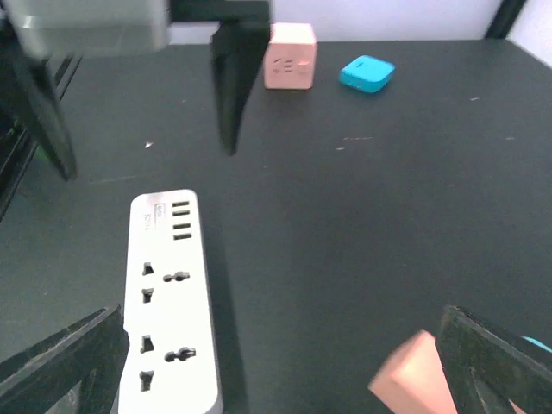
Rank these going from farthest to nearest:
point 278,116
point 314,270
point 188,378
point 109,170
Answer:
1. point 278,116
2. point 109,170
3. point 314,270
4. point 188,378

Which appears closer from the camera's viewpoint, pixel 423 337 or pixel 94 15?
pixel 94 15

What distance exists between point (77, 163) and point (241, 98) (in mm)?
221

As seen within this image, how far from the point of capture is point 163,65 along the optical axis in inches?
18.35

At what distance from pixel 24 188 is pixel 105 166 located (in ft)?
0.230

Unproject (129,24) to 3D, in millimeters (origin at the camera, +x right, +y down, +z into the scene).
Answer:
(-42, -54, 96)

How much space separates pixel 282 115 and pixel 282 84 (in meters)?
0.062

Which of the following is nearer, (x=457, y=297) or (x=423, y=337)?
(x=423, y=337)

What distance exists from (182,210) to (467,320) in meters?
0.208

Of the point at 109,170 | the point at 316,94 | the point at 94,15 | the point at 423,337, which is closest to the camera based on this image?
the point at 94,15

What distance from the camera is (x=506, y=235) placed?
0.943 feet

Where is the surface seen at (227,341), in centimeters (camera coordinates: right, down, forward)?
(-3.1, 8.5, 21.9)

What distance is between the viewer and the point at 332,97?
427 mm

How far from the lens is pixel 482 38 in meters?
0.637

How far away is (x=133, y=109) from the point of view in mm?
390

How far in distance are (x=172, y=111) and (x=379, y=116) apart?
243mm

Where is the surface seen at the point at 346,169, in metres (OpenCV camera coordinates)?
(0.071, -0.040, 0.334)

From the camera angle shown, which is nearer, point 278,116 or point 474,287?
point 474,287

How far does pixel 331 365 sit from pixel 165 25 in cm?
20.1

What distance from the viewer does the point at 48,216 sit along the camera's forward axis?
0.916ft

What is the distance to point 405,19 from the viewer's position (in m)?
0.585

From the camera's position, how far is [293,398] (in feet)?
0.648

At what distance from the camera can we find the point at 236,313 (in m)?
0.232
